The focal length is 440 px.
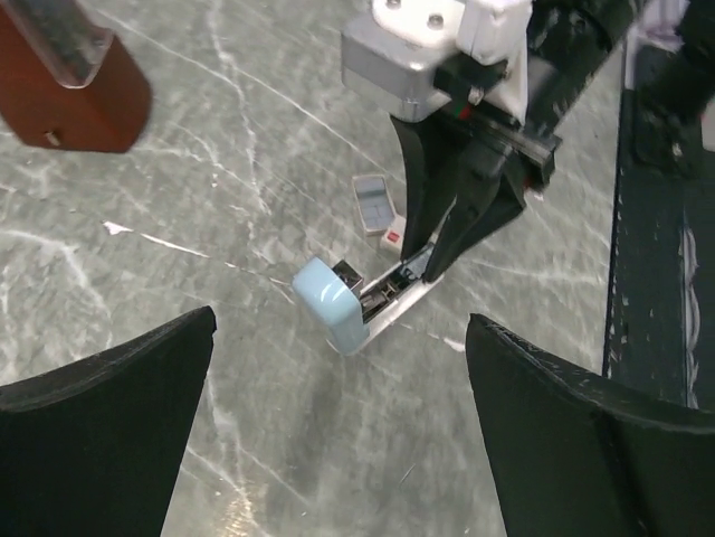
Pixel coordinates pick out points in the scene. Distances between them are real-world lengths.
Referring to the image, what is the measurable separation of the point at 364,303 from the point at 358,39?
14.9cm

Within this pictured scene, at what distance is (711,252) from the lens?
40.1 centimetres

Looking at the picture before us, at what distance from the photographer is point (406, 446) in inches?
12.09

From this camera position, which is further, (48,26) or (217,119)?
(217,119)

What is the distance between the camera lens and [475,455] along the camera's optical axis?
308 millimetres

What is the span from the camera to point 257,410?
310 millimetres

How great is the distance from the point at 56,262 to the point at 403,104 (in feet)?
1.066

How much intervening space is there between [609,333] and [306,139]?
0.323 metres

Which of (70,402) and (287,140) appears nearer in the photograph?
(70,402)

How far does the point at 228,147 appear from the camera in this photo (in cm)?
41.7

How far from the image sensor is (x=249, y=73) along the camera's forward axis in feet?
1.530

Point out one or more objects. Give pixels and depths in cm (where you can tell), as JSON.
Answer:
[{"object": "tiny staple box", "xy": [393, 237]}, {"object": "light blue cap", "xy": [331, 302], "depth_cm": 17.2}]

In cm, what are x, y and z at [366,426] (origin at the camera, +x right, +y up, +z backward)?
(0.8, -11.1, -31.1)

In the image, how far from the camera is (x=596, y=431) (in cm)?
7.0

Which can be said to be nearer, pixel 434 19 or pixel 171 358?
pixel 171 358

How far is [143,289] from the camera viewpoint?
345 mm

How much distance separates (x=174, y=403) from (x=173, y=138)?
1.189 ft

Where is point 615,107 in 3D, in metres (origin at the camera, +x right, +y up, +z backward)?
(0.292, 0.184, -0.487)
